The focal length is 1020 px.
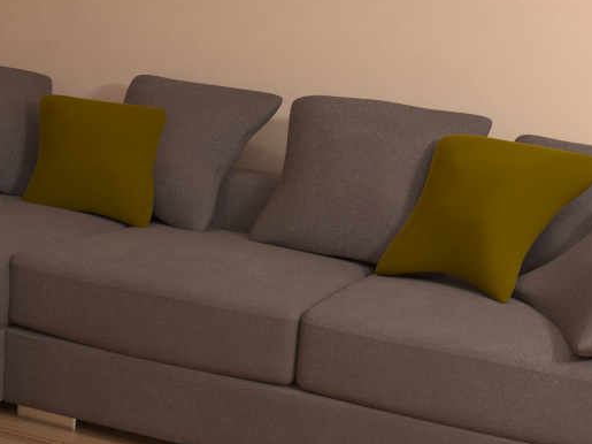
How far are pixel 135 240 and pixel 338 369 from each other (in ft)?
3.25

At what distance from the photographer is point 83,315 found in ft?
10.4

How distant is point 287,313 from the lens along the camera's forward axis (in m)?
2.93

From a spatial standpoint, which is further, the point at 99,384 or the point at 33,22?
the point at 33,22

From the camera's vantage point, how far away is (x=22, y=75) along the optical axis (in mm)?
4448

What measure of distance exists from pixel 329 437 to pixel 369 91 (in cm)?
179

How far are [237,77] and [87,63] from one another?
753mm

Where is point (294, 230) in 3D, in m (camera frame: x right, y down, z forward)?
(0.00, 0.03, 3.67)

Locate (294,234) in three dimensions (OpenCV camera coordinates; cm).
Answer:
(0, 4, 367)

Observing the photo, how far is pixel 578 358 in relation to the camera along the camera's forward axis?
2.67m

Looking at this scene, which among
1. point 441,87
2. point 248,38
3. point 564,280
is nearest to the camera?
point 564,280

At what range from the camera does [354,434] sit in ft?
9.50

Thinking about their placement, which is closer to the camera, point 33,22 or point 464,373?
point 464,373

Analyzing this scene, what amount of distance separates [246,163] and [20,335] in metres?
1.52

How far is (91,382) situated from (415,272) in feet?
3.60

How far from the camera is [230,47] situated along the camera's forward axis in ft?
14.7

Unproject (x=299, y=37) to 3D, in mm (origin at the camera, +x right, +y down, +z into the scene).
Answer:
(16, -777, 4349)

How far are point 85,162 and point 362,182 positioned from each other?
1103 millimetres

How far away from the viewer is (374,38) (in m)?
4.23

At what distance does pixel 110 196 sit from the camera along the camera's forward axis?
391 centimetres

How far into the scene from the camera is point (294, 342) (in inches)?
116

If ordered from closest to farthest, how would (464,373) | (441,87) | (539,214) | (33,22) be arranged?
(464,373) → (539,214) → (441,87) → (33,22)
